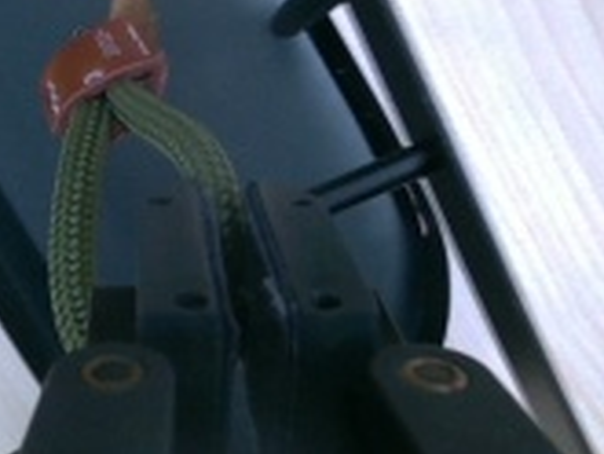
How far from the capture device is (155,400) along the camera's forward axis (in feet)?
0.218

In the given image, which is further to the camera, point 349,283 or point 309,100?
point 309,100

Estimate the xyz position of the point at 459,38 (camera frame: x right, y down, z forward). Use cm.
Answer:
(5.6, -6.9, 30.2)

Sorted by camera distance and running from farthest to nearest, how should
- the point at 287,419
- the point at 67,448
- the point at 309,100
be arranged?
1. the point at 309,100
2. the point at 287,419
3. the point at 67,448

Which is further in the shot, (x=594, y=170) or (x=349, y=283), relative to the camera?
(x=594, y=170)

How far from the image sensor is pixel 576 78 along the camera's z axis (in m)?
0.309

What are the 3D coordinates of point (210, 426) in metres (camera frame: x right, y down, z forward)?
(-0.009, 0.020, 0.080)

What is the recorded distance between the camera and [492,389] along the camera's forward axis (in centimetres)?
7.3

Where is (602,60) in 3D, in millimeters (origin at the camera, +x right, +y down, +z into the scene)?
(106, -61, 309)

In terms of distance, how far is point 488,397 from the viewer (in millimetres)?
72

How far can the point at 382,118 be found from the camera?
29.7 cm

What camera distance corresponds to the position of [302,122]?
0.299 metres

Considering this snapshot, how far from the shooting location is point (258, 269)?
0.310 feet

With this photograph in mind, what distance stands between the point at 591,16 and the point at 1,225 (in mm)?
231

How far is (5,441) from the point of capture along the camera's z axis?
0.316 metres

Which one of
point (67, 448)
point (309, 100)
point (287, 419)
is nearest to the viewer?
point (67, 448)

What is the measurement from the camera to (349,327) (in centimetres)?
8.0

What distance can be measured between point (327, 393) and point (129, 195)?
23.1 centimetres

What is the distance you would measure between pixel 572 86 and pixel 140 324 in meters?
0.264

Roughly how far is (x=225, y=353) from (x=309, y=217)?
25 mm

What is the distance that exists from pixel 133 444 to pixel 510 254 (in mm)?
274

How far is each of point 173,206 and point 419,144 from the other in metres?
0.036
